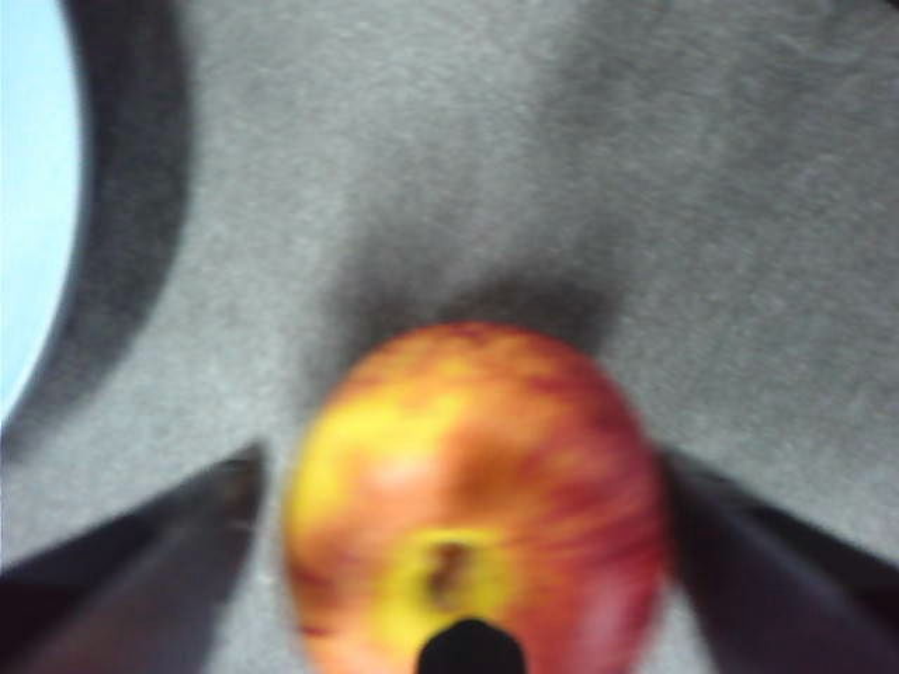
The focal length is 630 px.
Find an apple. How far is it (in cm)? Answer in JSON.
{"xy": [475, 478], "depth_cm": 9.4}
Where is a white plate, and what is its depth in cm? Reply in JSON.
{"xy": [42, 176], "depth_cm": 13.1}
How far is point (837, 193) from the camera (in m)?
0.15
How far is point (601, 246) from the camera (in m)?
0.15
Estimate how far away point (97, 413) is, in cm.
15.8
